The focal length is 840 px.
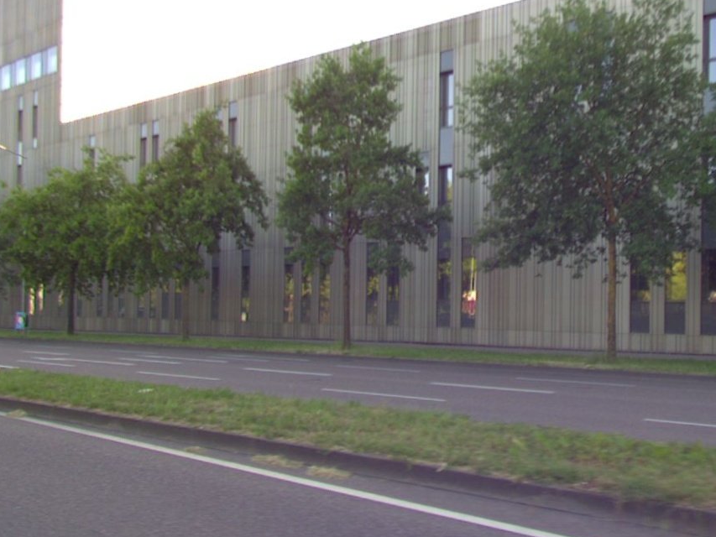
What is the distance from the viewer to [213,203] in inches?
1364

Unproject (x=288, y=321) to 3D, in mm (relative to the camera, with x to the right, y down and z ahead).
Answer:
(-3374, 2562, 42031)

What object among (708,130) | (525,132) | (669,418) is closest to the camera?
(669,418)

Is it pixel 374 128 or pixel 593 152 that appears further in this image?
pixel 374 128

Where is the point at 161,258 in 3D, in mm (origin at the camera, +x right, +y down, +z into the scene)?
(-8135, -416, 36236)

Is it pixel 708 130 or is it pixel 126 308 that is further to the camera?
pixel 126 308

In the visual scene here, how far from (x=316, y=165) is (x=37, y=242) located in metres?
18.3

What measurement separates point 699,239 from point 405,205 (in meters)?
9.68

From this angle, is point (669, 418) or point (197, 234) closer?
point (669, 418)

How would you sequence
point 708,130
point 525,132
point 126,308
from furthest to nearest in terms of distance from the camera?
point 126,308, point 525,132, point 708,130

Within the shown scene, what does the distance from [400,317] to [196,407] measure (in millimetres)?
26961

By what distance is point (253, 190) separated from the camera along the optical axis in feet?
125

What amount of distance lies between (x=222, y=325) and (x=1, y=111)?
103 feet

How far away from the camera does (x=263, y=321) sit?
4344 cm

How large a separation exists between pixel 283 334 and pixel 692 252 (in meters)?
21.5

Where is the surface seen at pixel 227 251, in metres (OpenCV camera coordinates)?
(-6.89, -0.86, 45.90)

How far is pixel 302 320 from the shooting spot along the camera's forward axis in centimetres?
4121

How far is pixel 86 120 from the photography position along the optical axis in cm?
5699

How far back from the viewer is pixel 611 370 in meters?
20.4

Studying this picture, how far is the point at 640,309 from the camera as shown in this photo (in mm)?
28632

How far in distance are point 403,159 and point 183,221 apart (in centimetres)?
1093

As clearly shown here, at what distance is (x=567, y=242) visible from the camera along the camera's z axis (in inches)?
964

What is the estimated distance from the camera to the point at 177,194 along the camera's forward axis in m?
36.1
